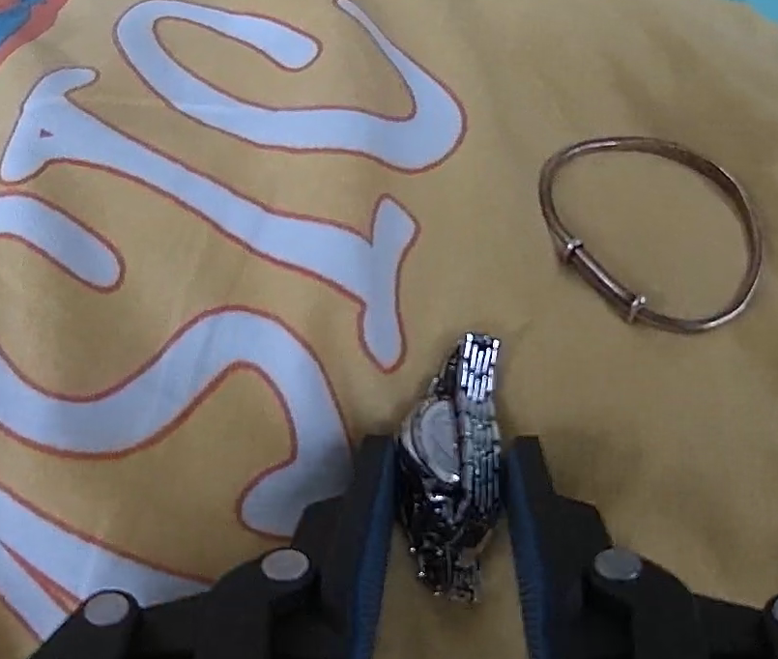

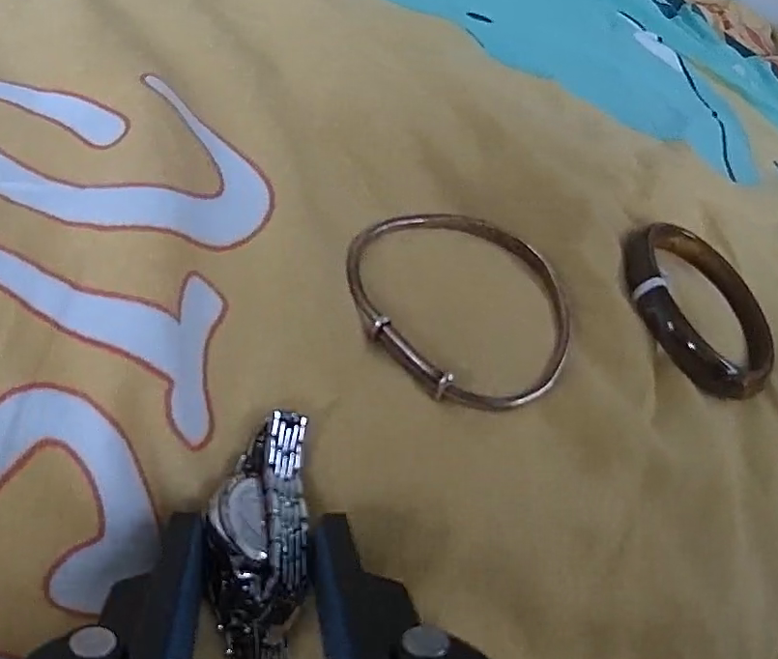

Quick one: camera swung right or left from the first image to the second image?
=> right
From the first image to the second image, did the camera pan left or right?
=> right
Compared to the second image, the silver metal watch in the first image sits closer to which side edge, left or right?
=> right
